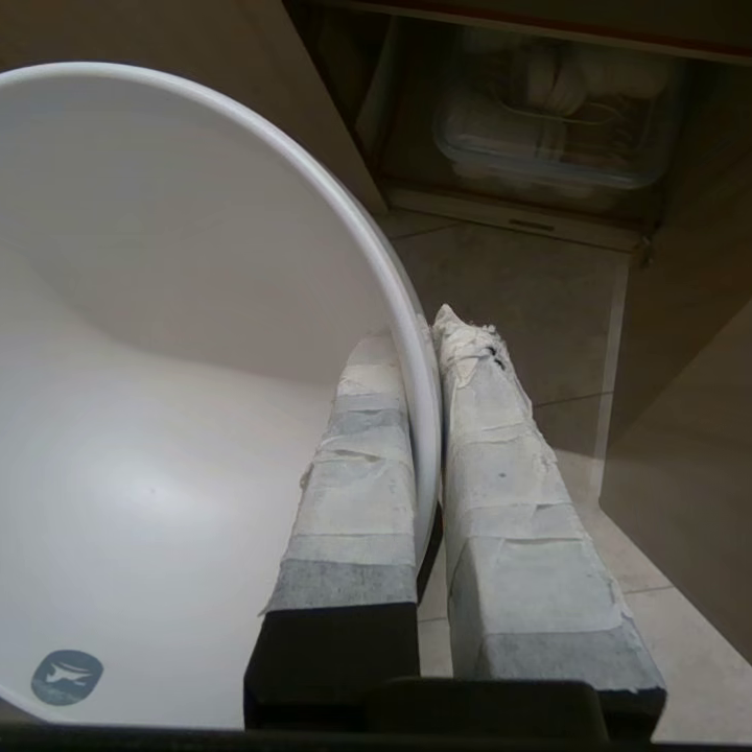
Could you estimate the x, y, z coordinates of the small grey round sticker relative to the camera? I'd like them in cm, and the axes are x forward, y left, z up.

(13.8, 6.2, -6.3)

